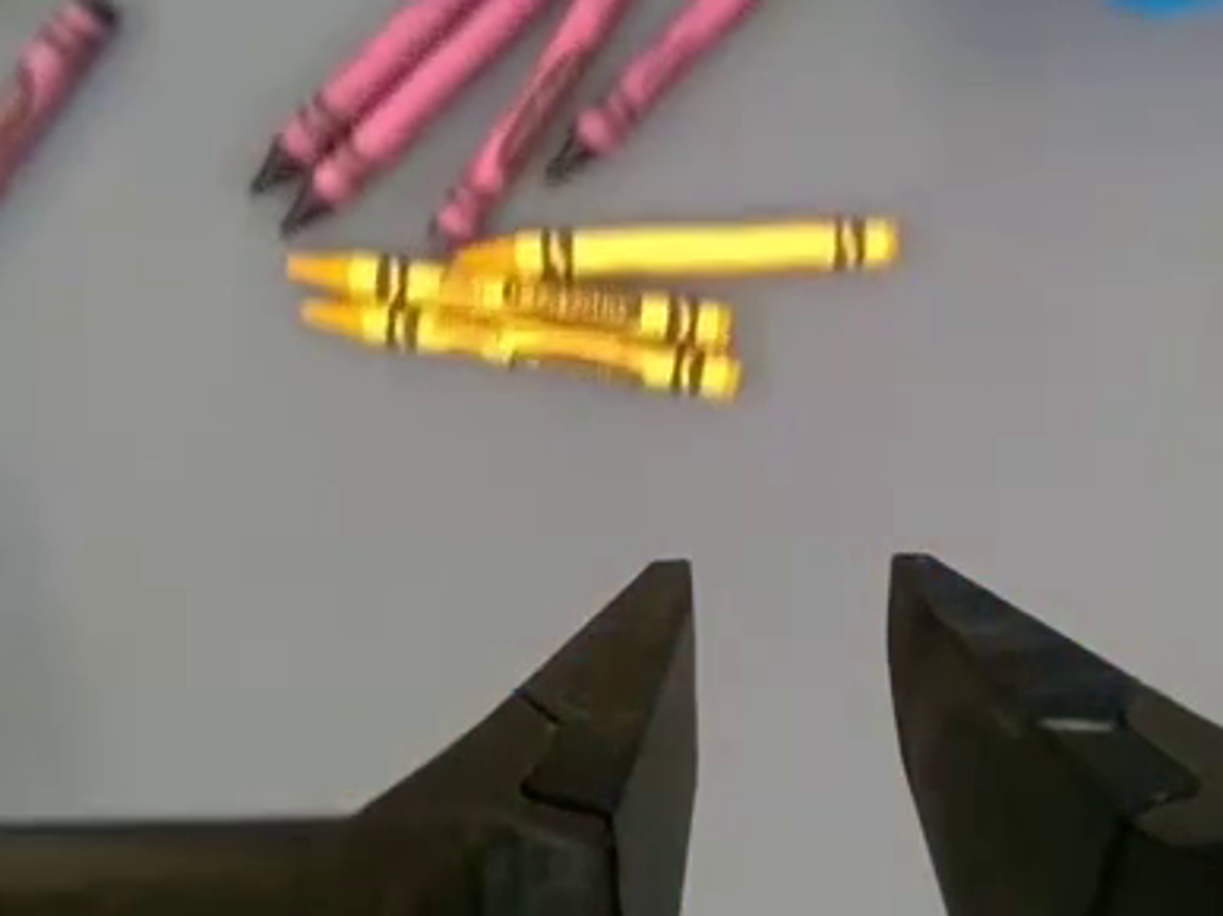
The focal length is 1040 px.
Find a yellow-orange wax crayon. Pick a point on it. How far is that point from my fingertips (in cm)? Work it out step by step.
Where the fingertips would meet: pixel (784, 619), depth ≈ 10.9 cm
Yellow-orange wax crayon: pixel (674, 320), depth ≈ 22.0 cm
Forward = object depth - fingertip depth = 22.0 - 10.9 = 11.1 cm
Right of the fingertips ≈ -1.3 cm
Down from the fingertips ≈ -4.5 cm
Straight-line distance = sqrt(forward^2 + right^2 + down^2) = sqrt(11.1^2 + (-1.3)^2 + (-4.5)^2) = 12.0 cm
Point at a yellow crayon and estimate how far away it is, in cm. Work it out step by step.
Position in the image: (519, 342)
Edges: (304, 310), (737, 378)
Apparent size = sqrt((737 - 304)^2 + (378 - 310)^2) = 438 px
Physical size ≈ 9.3 cm
Depth = focal length * physical size / apparent size = 1040 * 9.3 / 438 = 22.1 cm
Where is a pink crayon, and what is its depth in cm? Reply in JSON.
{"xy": [64, 52], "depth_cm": 19.6}
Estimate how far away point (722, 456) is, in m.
0.236
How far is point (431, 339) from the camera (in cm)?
21.8
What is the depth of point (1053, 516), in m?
0.246
